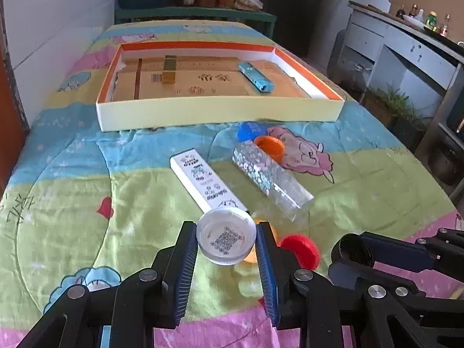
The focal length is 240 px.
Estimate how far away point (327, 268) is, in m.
0.153
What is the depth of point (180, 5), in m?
1.000
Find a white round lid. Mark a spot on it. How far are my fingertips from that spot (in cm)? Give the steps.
Where the fingertips would meet: pixel (227, 229), depth: about 13.1 cm
White round lid: pixel (227, 230), depth: about 12.3 cm
Ahead = object depth - fingertip depth = 12.3 - 13.1 = -0.8 cm
Right of the fingertips: about 0.0 cm
Down from the fingertips: about -0.2 cm
Distance = sqrt(ahead^2 + right^2 + down^2) = sqrt((-0.8)^2 + 0.0^2 + (-0.2)^2) = 0.8 cm
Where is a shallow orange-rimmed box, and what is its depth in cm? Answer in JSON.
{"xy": [316, 102], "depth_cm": 28.1}
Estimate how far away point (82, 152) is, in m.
0.202
